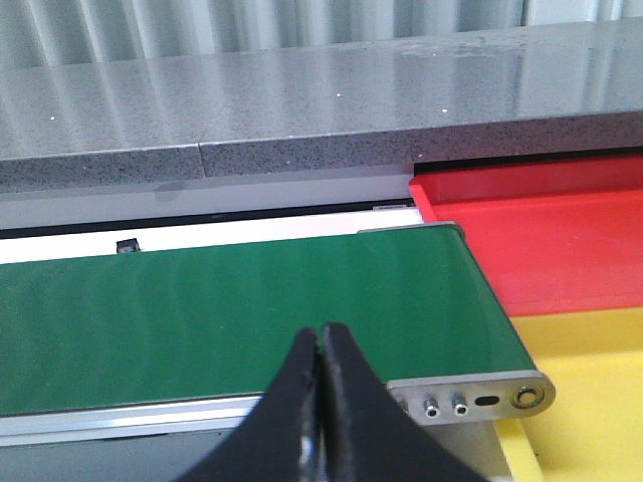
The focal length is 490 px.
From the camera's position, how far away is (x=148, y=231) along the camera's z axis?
0.559 metres

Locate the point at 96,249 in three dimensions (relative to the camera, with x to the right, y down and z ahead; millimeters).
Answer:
(-237, 22, 533)

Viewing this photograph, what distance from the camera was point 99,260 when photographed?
36.9 centimetres

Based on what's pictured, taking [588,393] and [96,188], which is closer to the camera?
[588,393]

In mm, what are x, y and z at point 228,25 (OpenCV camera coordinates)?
(-194, -440, 1075)

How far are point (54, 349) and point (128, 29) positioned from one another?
3.176 feet

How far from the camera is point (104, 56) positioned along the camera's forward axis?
1.095 metres

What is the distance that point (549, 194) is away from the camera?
54.0 centimetres

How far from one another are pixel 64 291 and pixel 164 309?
0.081 meters

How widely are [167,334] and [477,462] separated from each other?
0.622 feet

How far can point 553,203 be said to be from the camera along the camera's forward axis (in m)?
0.532

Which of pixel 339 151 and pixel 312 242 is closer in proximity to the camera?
pixel 312 242

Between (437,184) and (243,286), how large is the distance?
0.958ft

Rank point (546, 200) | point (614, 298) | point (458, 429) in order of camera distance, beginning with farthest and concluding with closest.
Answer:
point (546, 200) > point (614, 298) > point (458, 429)

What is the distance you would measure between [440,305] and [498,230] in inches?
9.24

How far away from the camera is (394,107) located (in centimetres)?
56.9

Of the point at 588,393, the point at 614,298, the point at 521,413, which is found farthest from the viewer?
the point at 614,298

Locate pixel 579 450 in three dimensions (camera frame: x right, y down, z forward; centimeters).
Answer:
(14.5, 12.3, 27.7)

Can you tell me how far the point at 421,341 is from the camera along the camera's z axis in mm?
266

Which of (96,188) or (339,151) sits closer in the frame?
(339,151)

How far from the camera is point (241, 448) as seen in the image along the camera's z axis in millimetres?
68

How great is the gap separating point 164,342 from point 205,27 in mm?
931

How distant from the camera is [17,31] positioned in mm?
1061
